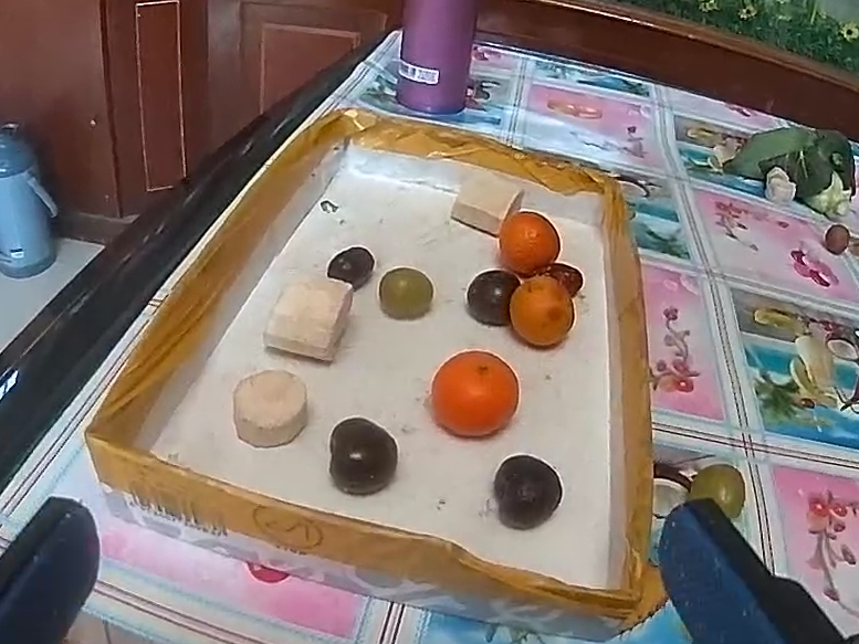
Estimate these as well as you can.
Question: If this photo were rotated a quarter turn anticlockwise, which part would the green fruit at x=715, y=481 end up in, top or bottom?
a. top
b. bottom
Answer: a.

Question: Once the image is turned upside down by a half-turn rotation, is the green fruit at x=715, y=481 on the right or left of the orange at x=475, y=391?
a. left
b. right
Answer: a.

